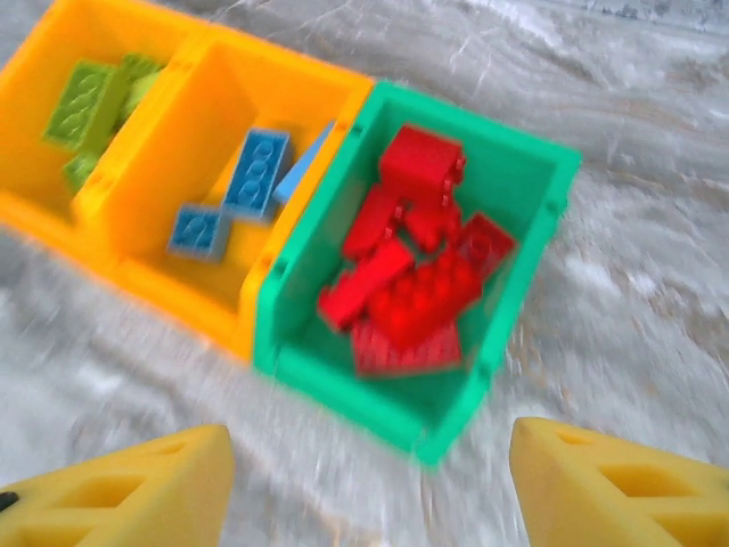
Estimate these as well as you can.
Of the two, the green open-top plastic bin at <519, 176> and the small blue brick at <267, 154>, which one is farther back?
The more distant is the small blue brick.

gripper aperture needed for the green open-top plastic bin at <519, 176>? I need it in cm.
Just about 12.0 cm.

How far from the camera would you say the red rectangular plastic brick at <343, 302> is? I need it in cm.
The camera is 26.6 cm from the red rectangular plastic brick at <343, 302>.

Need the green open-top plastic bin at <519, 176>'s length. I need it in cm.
18.0 cm or so.

